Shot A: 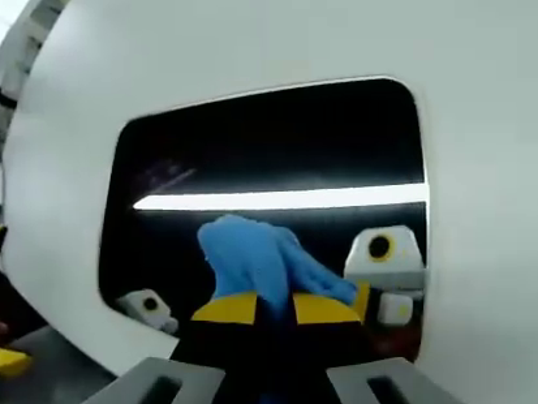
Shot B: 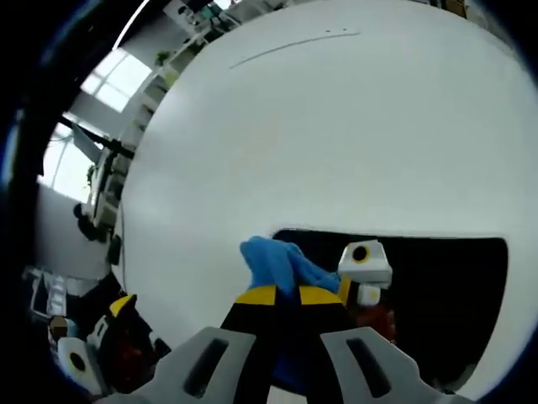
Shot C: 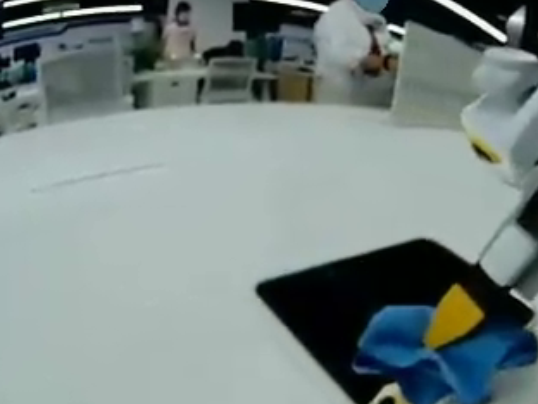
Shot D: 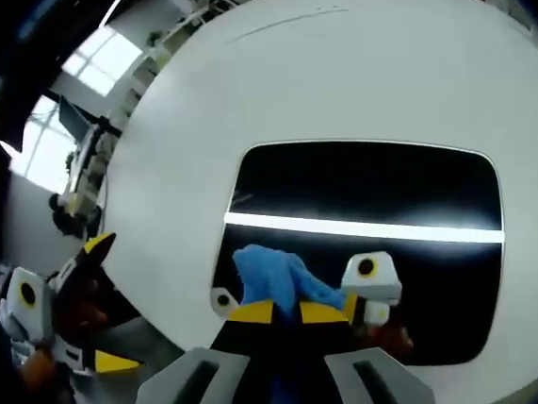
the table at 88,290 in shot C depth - 27.4 cm.
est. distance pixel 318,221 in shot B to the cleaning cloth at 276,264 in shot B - 5.3 cm.
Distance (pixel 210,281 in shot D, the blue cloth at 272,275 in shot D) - 9.2 cm.
